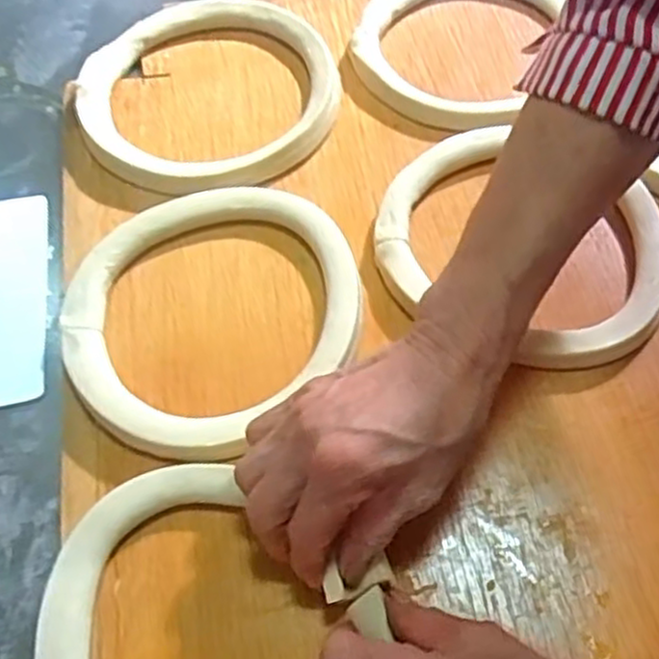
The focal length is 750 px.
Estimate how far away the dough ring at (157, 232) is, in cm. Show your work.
Edges: (59, 319), (362, 319)
Real size ≈ 17.6 cm
Apparent size = 362 - 59 = 303 px
Distance from the camera = focal length × real size / apparent size = 750 × 17.6 / 303 = 43.6 cm
